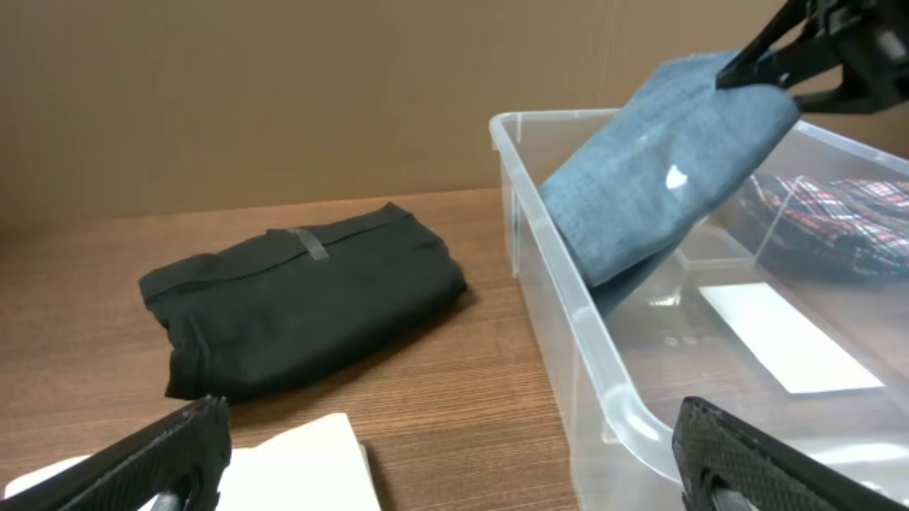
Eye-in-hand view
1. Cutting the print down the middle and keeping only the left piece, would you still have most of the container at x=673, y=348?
No
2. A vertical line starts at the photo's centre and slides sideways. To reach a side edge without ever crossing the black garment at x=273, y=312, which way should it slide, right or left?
Right
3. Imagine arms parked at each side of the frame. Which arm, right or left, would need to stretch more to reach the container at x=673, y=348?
Left
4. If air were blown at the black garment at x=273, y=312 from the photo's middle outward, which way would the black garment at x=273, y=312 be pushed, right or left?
Left
